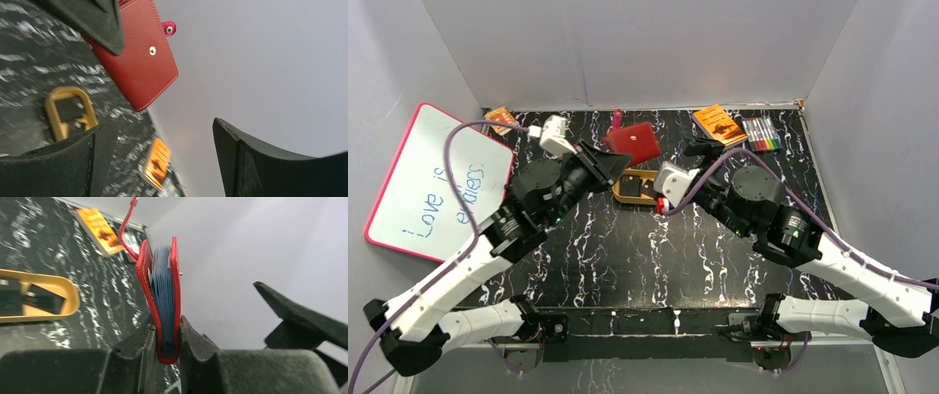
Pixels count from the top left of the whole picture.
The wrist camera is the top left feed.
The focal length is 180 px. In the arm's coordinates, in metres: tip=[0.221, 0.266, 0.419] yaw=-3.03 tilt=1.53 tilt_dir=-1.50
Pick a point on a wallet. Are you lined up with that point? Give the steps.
Wallet: pixel (139, 70)
Spot straight below the gripper: (6, 186)
Gap right in the picture ≈ -0.020 m, after correcting for the viewing angle (in raw pixels, the point is right of the landing spot)
Gap up in the picture ≈ 0.056 m
Picture right, in the arm's axes = (cos(yaw), sin(yaw)) = (cos(-3.03), sin(-3.03)) = (-0.994, -0.111)
Picture up, in the arm's axes = (-sin(yaw), cos(yaw)) = (0.111, -0.994)
Move = gap right · picture right + gap up · picture up = -0.020 · (-0.994, -0.111) + 0.056 · (0.111, -0.994) = (0.026, -0.053) m
New position = tip + move = (0.221, 0.266) + (0.026, -0.053) = (0.247, 0.213) m
Length of the move = √(0.026² + (-0.053)²) = 0.059 m
Lined up (within 0.02 m)? 0.059 ≥ 0.02, so no
